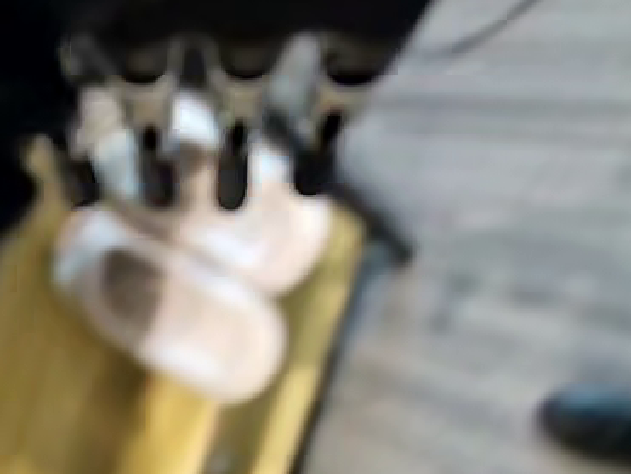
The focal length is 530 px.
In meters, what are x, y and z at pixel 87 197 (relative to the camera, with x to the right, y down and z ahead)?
(-0.064, -0.012, 0.144)

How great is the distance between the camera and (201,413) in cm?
45.8

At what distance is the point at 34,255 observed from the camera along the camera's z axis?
0.524 meters

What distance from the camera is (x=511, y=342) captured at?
65.4cm

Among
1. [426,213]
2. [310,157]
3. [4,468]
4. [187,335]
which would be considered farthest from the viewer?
[426,213]

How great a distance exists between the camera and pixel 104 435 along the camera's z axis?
1.643ft

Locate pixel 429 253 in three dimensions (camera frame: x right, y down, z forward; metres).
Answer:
(0.139, 0.024, 0.723)

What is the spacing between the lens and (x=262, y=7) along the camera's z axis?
0.278 feet

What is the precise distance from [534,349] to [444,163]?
0.834 ft

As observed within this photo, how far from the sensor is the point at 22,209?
7.1 centimetres

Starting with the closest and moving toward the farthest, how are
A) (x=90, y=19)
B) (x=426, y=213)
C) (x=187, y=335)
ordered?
(x=90, y=19), (x=187, y=335), (x=426, y=213)

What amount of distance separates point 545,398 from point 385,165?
351 millimetres

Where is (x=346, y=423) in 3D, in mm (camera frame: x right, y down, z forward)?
(40, 245, 704)

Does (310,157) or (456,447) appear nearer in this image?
(310,157)

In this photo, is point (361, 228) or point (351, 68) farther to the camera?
point (361, 228)

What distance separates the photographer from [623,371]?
1.987 feet

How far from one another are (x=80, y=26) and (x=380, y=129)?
2.512 feet

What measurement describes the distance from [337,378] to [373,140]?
33.8cm

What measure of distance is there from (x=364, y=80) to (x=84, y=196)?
81mm

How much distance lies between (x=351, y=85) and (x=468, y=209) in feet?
2.051

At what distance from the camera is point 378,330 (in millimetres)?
723

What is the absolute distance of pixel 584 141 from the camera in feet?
2.268

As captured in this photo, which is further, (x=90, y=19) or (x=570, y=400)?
(x=570, y=400)
